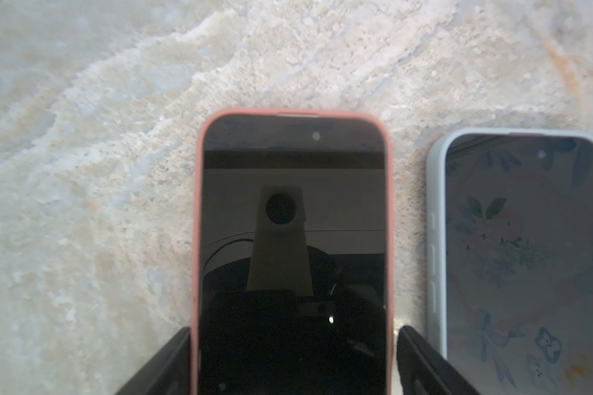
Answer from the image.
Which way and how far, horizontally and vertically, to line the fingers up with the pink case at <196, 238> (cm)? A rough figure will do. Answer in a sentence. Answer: The offset is 4 centimeters to the left and 3 centimeters up.
